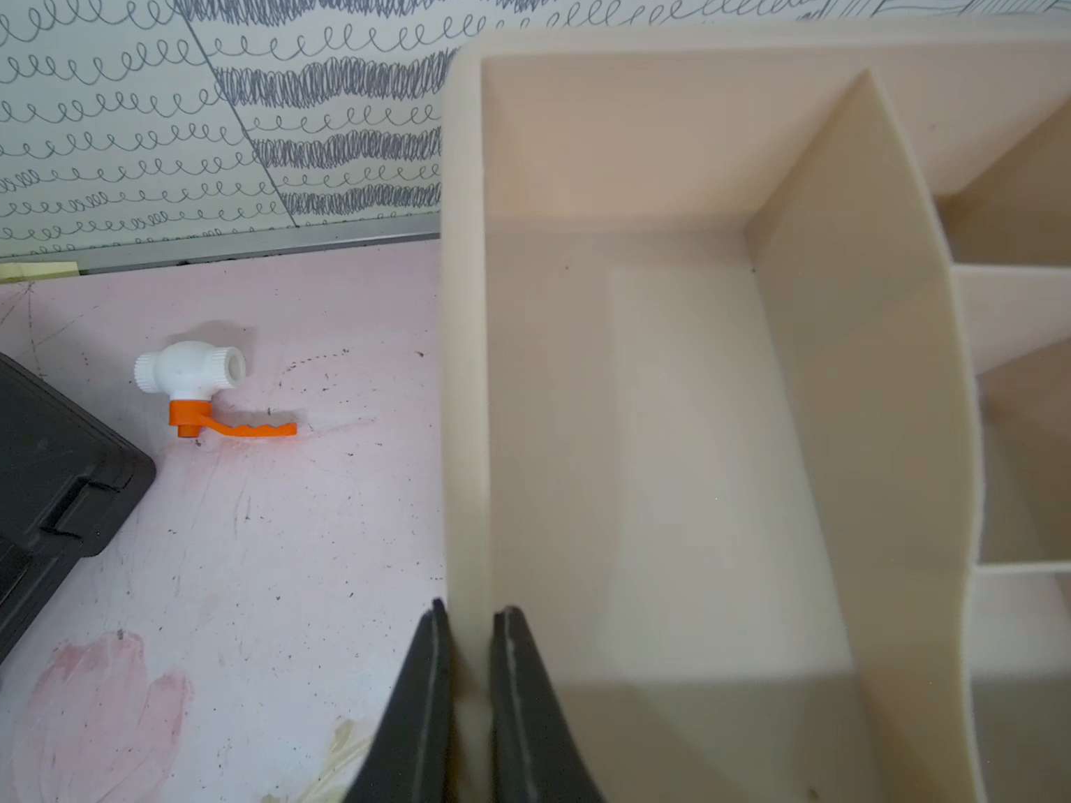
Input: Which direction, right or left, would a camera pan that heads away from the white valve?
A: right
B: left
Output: A
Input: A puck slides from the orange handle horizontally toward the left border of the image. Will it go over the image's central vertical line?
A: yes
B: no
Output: B
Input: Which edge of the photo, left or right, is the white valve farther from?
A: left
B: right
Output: B
